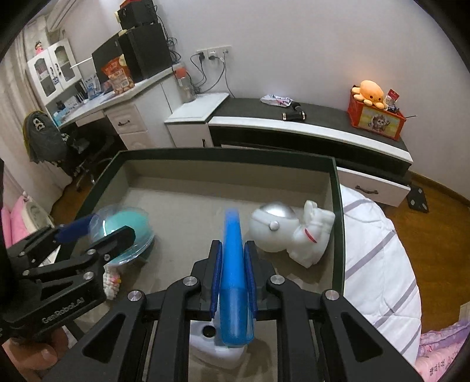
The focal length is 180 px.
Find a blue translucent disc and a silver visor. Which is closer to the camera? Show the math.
Blue translucent disc: at (233, 282), depth ≈ 8.9 cm
Silver visor: at (278, 212), depth ≈ 13.7 cm
Comparison: 8.9 < 13.7
Closer to the camera: blue translucent disc
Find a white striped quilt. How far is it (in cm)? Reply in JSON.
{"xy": [379, 264], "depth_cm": 13.0}
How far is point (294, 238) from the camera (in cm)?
13.4
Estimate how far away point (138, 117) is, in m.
0.83
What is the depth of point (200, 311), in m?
0.06
